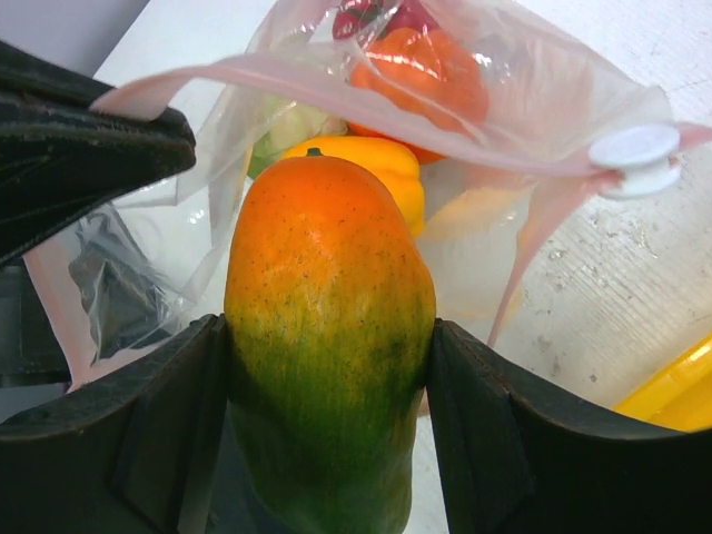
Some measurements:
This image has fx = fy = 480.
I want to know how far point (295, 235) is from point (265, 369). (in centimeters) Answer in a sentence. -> The estimated distance from point (265, 369) to point (295, 235) is 3.6 centimeters.
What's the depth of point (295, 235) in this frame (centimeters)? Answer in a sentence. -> The estimated depth of point (295, 235) from the camera is 12.4 centimeters.
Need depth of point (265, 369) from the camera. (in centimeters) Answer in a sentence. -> From where the picture was taken, point (265, 369) is about 12.5 centimeters away.
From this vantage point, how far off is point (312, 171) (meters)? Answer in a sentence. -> Seen from the camera, point (312, 171) lies at a depth of 0.133 meters.
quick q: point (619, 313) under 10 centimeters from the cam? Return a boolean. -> False
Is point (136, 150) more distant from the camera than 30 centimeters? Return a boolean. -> False
